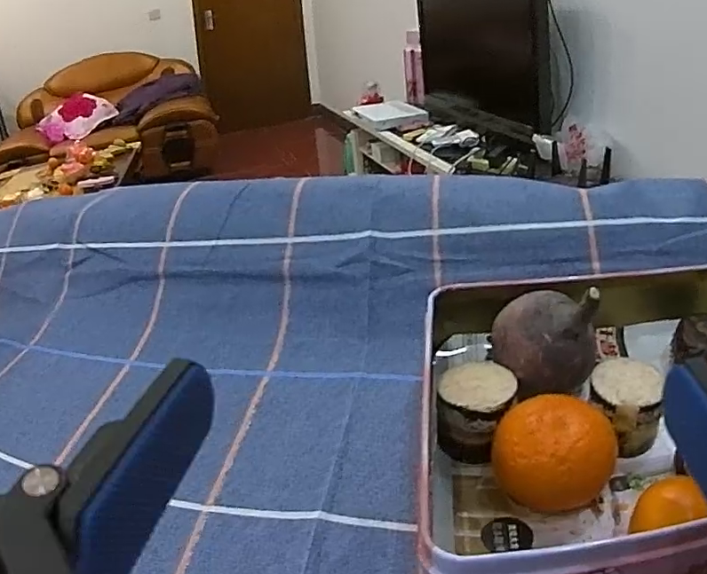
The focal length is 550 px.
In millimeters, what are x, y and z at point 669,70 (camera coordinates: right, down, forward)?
(766, -518, 1089)

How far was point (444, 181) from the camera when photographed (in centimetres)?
33.5

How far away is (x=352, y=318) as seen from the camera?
12.19 inches

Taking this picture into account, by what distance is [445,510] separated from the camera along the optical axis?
19.7 centimetres

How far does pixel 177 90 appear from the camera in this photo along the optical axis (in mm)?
3291

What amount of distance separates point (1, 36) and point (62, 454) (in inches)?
174.80

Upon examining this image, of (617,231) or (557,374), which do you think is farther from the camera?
(617,231)

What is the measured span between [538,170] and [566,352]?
123.0cm

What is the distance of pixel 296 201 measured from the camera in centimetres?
34.6

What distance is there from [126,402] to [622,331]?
0.27 meters

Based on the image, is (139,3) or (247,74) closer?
(139,3)

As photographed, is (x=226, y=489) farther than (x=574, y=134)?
No

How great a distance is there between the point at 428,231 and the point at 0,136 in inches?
167.14

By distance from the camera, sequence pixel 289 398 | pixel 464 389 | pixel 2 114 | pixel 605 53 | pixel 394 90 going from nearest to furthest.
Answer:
pixel 464 389, pixel 289 398, pixel 605 53, pixel 394 90, pixel 2 114

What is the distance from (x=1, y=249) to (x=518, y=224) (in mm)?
417

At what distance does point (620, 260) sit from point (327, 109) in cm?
421.2

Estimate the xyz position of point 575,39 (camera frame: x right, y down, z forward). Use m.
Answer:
(0.643, -0.724, 1.385)

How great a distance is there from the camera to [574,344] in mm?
219

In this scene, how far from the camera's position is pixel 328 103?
412.2 centimetres

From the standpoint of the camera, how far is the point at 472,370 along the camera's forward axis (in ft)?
0.74

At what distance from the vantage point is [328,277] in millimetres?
319

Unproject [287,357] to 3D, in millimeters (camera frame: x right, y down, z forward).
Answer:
(-37, 40, 299)

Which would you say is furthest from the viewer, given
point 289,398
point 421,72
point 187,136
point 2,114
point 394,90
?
point 2,114
